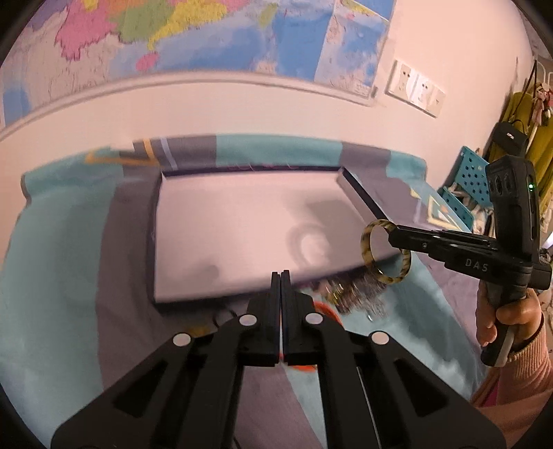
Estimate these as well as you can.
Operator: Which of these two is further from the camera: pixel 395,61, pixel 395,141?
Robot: Pixel 395,141.
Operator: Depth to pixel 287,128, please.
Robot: 36.5 cm.
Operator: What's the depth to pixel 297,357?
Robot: 6.3 cm.
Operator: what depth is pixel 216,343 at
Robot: 6.1 cm.
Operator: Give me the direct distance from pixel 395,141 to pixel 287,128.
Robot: 31.3 cm.
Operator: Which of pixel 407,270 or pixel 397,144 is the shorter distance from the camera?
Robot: Pixel 407,270.
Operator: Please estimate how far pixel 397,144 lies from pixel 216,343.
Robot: 59.8 cm.
